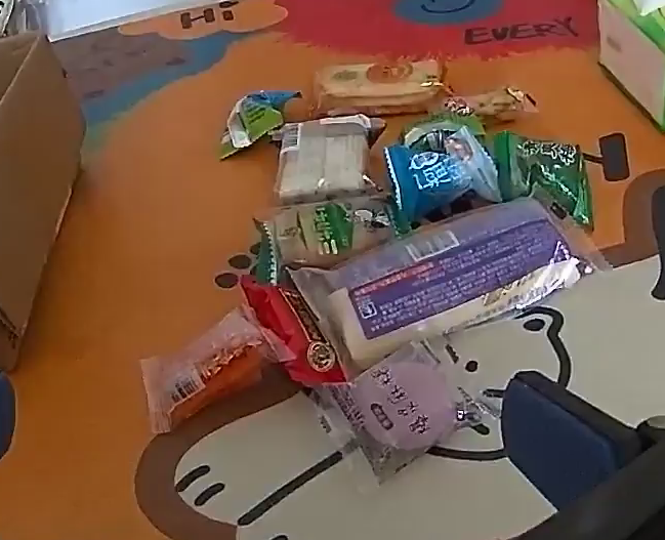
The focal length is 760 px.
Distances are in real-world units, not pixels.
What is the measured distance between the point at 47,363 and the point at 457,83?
0.323 meters

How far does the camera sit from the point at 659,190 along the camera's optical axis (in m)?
0.398

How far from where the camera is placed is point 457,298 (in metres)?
0.330

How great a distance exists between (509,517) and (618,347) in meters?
0.097

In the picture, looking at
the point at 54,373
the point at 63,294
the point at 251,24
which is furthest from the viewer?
the point at 251,24

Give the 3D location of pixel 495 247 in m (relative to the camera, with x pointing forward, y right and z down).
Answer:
(0.337, 0.072, -0.009)

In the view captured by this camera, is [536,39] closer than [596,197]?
No

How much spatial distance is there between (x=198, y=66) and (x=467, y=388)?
37.7cm

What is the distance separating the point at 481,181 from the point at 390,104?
4.21 inches

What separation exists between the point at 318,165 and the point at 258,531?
0.677ft

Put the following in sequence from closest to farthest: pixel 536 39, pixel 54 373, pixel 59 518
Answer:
pixel 59 518
pixel 54 373
pixel 536 39

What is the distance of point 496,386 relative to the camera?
1.053 feet

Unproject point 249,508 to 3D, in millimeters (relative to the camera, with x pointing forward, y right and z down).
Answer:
(292, -31, 94)

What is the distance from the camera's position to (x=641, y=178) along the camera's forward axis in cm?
40.8

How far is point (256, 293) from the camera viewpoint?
1.156ft

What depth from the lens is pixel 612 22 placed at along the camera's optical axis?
45.8cm

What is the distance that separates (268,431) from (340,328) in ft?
0.176

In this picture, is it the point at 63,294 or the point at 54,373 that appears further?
the point at 63,294

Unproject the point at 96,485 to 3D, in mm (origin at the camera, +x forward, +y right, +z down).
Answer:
(308, -98, 93)

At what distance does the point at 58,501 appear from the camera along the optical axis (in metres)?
0.303

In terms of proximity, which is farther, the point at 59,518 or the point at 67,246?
the point at 67,246

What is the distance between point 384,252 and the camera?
341 millimetres

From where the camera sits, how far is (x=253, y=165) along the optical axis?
47.3cm
